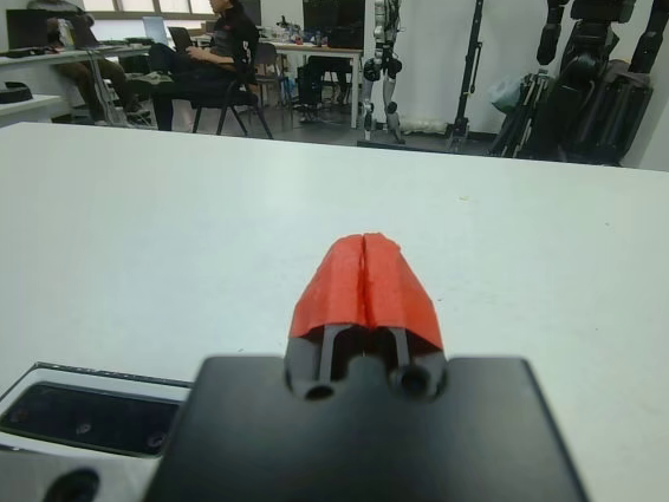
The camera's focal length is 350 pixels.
<question>So how far away from us is the surface at (654, 364) in this picture? Answer in inches. Round it. Leave out the unit.</question>
<answer>8</answer>
<question>So how far away from us is the surface at (422, 58) in this picture? Answer in inches. Round it. Leave out the unit.</question>
<answer>113</answer>
<question>So how far away from us is the surface at (52, 196) in this picture? Answer in inches. Round it. Leave out the unit.</question>
<answer>17</answer>
<question>So how far away from us is the surface at (630, 95) in this picture? Answer in inches. Round it. Leave out the unit.</question>
<answer>75</answer>
<question>So how far away from us is the surface at (553, 320) in this picture? Answer in inches. Round it. Leave out the unit.</question>
<answer>10</answer>
<question>So how far away from us is the surface at (171, 106) in this picture? Answer in inches. Round it. Leave out the unit.</question>
<answer>98</answer>
<question>From the camera's point of view, is the surface at (164, 406) more than 3.8 in away?</question>
<answer>Yes</answer>
